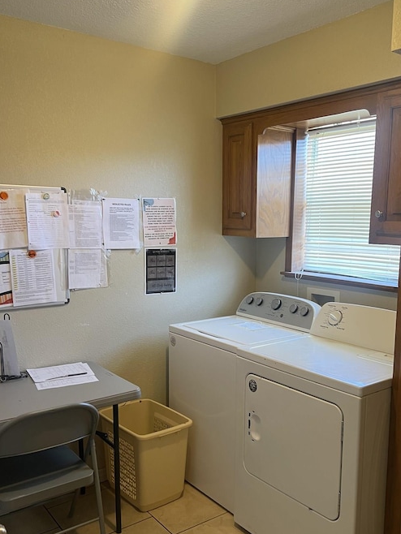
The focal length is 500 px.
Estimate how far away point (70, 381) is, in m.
2.420
